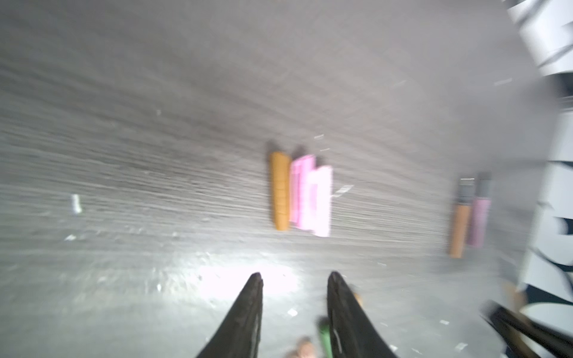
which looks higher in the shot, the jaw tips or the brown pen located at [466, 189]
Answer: The brown pen located at [466, 189].
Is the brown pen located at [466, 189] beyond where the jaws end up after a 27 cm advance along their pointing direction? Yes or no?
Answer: No
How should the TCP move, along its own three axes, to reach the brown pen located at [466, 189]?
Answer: 0.283 m right / 0.083 m down / 0.212 m forward.
